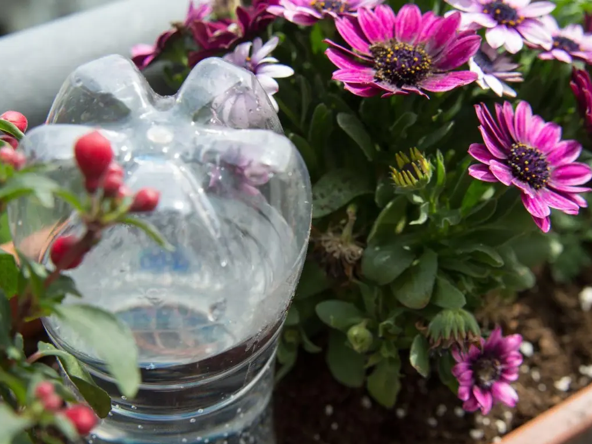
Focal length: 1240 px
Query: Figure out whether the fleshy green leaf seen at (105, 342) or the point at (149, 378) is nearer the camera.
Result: The fleshy green leaf seen at (105, 342), by the look of it.
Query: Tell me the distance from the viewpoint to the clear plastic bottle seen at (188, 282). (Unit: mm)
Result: The depth is 404 millimetres.
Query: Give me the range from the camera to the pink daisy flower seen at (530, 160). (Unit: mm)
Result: It's roughly 411 millimetres from the lens.
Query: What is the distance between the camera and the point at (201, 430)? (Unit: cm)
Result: 43.9 centimetres from the camera.
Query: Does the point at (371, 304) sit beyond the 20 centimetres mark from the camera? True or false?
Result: true
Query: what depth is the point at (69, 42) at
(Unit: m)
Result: 0.518 metres.
